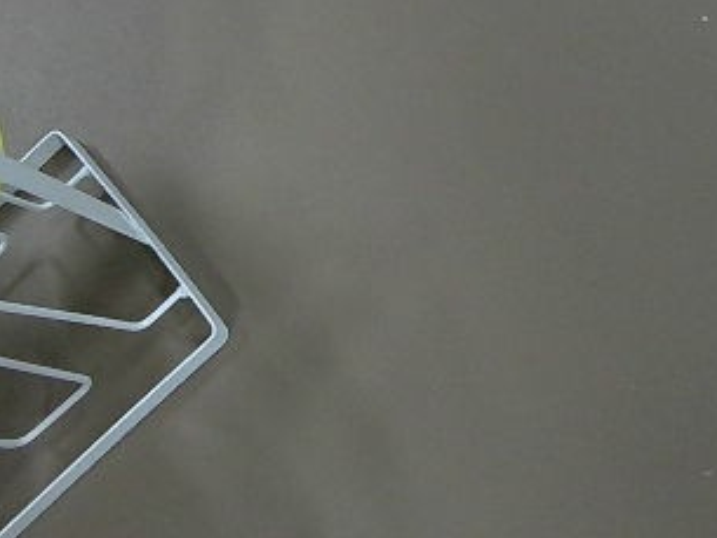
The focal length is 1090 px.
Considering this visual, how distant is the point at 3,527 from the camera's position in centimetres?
49.4

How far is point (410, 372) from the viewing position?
0.459 metres

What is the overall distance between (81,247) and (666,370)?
0.265 m

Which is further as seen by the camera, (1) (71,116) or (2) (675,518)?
(1) (71,116)

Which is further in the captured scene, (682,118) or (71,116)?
(71,116)

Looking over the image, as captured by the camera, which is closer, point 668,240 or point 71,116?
point 668,240

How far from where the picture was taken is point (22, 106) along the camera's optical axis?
0.535 metres

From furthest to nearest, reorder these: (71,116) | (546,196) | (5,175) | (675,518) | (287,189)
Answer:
(71,116) > (287,189) > (546,196) > (675,518) > (5,175)

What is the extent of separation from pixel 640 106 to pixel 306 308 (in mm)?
166

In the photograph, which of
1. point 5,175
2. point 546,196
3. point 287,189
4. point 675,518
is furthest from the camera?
point 287,189

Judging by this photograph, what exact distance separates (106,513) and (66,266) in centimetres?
11.2

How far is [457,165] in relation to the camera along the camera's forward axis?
1.539 feet

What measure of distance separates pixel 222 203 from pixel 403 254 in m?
0.088

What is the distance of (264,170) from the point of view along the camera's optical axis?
494 millimetres

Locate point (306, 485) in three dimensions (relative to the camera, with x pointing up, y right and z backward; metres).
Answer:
(-0.089, -0.021, -0.462)

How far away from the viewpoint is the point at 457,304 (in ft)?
1.504

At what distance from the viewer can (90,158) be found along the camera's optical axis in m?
0.515

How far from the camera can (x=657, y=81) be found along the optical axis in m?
0.452

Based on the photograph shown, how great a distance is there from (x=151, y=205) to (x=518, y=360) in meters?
0.183

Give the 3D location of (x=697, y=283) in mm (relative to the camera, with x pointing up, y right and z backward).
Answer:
(-6, 135, -433)

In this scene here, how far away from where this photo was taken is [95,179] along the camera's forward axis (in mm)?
513

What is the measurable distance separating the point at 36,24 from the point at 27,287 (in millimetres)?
133

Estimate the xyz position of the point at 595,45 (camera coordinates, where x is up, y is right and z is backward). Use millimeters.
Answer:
(96, 102, -462)
